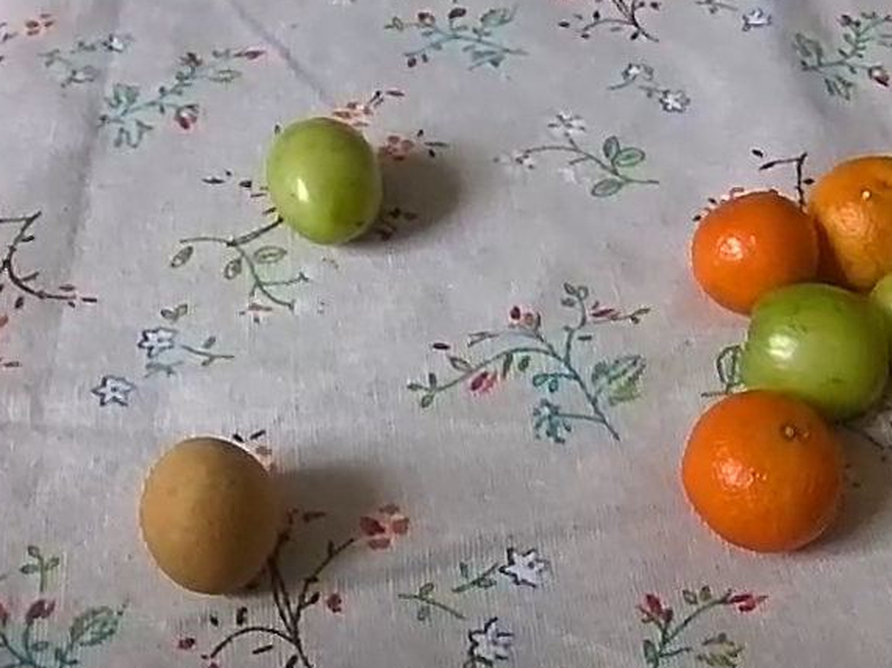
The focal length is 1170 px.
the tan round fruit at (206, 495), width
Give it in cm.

3 cm

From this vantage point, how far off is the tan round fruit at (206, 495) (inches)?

9 in

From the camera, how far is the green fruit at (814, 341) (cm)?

23 cm

